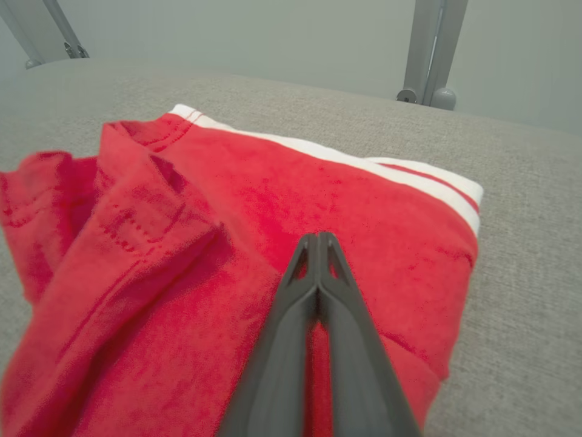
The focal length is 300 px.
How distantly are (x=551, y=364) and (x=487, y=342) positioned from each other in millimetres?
25

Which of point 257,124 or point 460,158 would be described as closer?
point 460,158

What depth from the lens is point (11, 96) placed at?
39.3 centimetres

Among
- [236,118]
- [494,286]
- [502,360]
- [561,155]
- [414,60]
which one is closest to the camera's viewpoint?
[502,360]

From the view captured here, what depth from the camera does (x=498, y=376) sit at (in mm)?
112

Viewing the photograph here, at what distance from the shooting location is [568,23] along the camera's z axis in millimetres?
353

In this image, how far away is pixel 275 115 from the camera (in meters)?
0.270

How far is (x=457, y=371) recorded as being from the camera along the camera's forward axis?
0.115 m

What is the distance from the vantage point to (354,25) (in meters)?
0.487

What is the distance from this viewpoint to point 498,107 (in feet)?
1.537

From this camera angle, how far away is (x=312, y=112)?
10.63 inches

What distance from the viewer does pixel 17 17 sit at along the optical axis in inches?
32.18

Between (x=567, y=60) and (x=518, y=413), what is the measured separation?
50.0 centimetres

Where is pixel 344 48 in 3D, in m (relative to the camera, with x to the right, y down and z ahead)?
(0.095, -0.301, 0.523)

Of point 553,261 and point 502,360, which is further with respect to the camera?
point 553,261

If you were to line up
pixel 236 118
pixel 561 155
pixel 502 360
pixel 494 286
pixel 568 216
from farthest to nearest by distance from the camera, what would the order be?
pixel 236 118, pixel 561 155, pixel 568 216, pixel 494 286, pixel 502 360

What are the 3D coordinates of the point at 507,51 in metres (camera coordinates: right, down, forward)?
(0.317, -0.245, 0.412)

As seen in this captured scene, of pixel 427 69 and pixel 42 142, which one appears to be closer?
pixel 42 142

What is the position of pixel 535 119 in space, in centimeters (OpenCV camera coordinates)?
(39.1, -15.9, 44.9)

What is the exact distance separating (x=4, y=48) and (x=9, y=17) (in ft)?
0.272

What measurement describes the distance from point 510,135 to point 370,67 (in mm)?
364

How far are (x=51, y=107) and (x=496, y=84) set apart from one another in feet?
1.986
